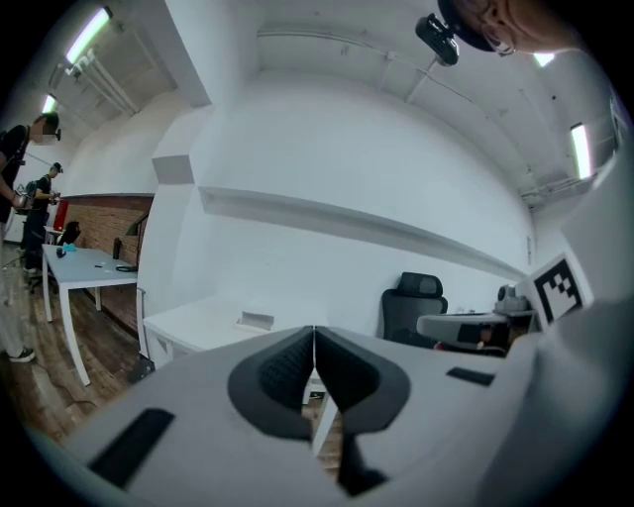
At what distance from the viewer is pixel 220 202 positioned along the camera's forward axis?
39.06 inches

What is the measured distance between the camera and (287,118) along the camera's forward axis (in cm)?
92.0

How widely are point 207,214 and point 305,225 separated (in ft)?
2.512

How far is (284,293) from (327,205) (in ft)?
2.152

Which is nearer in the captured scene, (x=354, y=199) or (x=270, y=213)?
(x=354, y=199)

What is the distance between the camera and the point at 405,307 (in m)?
0.977

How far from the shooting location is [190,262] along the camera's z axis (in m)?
0.906

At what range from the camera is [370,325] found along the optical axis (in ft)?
3.398

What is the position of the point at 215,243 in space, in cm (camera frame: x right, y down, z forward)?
(-74.0, -7.5, 96.8)

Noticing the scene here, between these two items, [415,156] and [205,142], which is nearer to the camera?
[205,142]

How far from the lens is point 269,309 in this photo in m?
0.920

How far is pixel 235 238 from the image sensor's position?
986 millimetres

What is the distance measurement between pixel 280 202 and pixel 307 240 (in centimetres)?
32.7

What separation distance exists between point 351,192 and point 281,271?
706 mm

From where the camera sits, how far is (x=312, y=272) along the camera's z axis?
3.354ft

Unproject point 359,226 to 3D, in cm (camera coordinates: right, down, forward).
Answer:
(31.6, -20.3, 108.5)

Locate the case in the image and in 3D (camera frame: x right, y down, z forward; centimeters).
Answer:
(257, 321), at (-28.2, 32.2, 64.2)

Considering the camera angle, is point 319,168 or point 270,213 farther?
point 270,213
